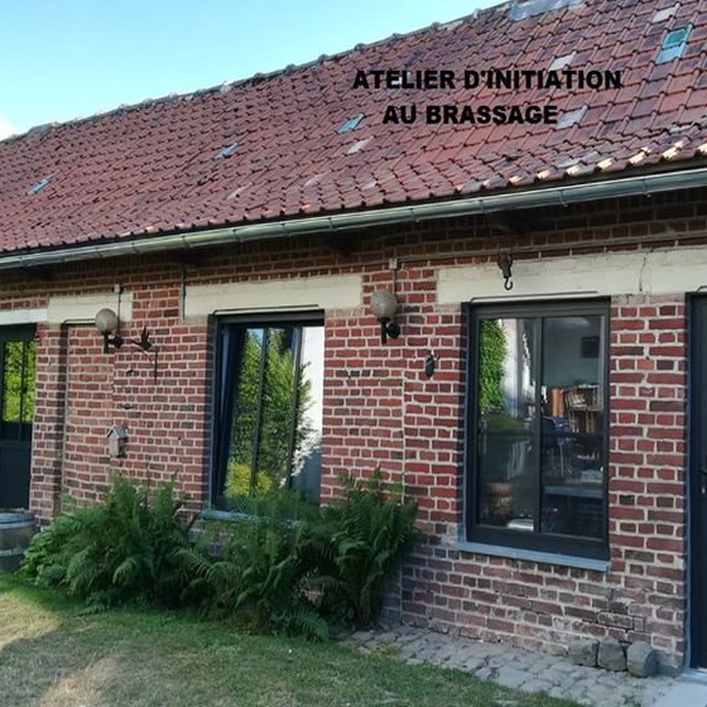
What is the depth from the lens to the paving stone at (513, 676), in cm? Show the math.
Opposite edges: (497, 669), (529, 679)
Actual size parallel to the image plane ≈ 19.4 cm
Size in the image = √((529 − 497)² + (679 − 669)²) = 34 px
Focal length ≈ 830 px
Distance from the camera = focal length × actual size / size in the image = 830 × 19.4 / 34 = 473.6 cm
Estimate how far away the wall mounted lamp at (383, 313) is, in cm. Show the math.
Opposite edges: (380, 289), (394, 339)
Actual size parallel to the image plane ≈ 36.6 cm
Size in the image = √((394 − 380)² + (339 − 289)²) = 52 px
Distance from the camera = focal length × actual size / size in the image = 830 × 36.6 / 52 = 584.2 cm
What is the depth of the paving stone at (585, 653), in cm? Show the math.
Opposite edges: (567, 653), (597, 653)
Actual size parallel to the image plane ≈ 17.9 cm
Size in the image = 597 − 567 = 30 px
Distance from the camera = focal length × actual size / size in the image = 830 × 17.9 / 30 = 495.2 cm
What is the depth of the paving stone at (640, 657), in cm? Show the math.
Opposite edges: (642, 641), (642, 678)
Actual size parallel to the image plane ≈ 21.1 cm
Size in the image = 678 − 641 = 37 px
Distance from the camera = focal length × actual size / size in the image = 830 × 21.1 / 37 = 473.3 cm
